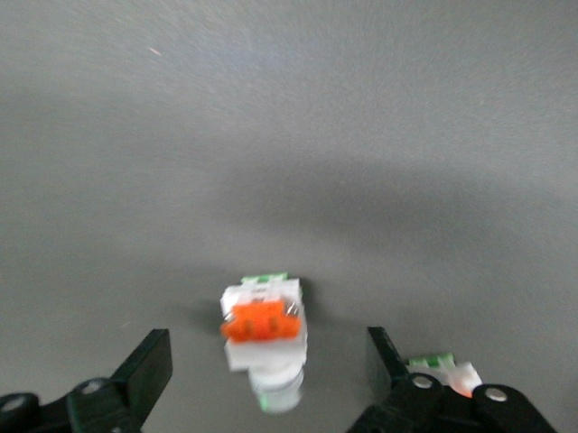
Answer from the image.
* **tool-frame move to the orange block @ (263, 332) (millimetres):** left: 3 / up: 12 / back: 6
